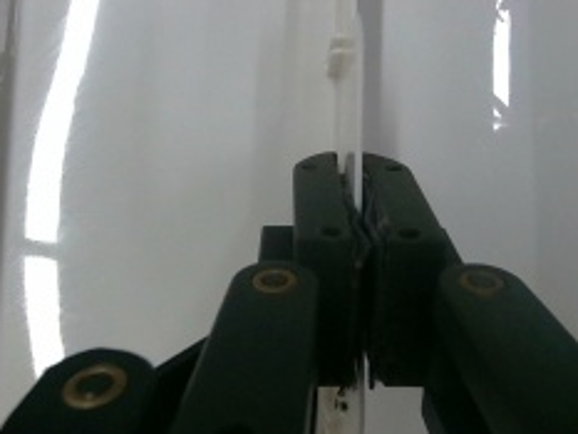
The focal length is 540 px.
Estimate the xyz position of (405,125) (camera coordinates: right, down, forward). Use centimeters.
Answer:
(4.0, -3.1, 18.1)

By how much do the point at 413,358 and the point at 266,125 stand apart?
11.0 centimetres

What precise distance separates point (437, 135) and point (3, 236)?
0.146 metres

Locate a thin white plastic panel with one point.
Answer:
(348, 60)

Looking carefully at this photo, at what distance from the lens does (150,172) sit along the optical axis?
0.584ft

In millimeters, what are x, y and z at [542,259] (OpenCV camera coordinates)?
(86, 14, 178)

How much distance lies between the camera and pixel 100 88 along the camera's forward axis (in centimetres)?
18.0

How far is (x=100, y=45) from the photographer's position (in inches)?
7.12

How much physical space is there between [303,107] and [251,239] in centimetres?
4.7

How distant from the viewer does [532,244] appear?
0.585 ft

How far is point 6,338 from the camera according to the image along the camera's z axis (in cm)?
17.2

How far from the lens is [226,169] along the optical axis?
17.8 cm

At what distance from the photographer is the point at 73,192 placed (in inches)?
6.97

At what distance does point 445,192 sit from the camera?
179mm

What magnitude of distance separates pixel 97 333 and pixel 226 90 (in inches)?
3.48
